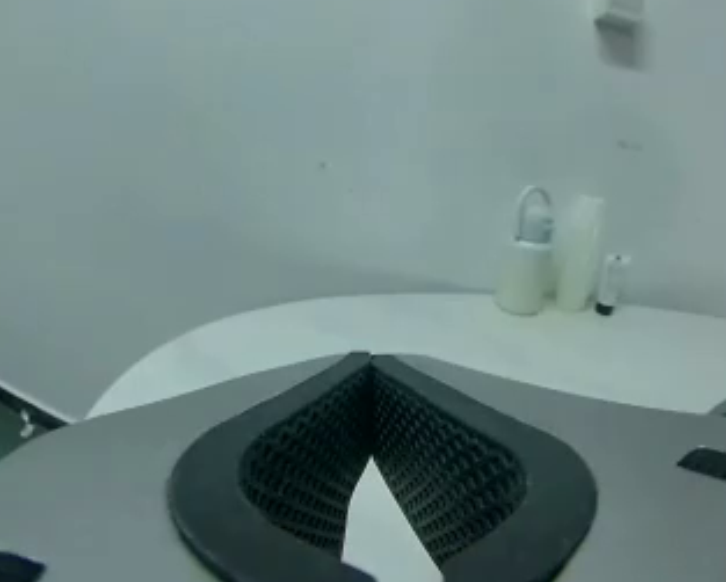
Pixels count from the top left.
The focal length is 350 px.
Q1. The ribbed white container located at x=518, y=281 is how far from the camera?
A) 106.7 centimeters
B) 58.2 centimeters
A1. B) 58.2 centimeters

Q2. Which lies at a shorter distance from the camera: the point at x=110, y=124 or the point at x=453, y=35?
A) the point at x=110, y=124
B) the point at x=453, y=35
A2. B) the point at x=453, y=35

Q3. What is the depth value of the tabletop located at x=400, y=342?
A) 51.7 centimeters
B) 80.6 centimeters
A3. A) 51.7 centimeters

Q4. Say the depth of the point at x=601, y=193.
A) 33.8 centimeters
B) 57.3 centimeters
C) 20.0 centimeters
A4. B) 57.3 centimeters

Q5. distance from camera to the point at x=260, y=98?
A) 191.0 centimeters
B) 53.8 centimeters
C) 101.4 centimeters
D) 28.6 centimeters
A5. B) 53.8 centimeters

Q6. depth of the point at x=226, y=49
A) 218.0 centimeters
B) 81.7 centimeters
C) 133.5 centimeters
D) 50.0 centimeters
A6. D) 50.0 centimeters

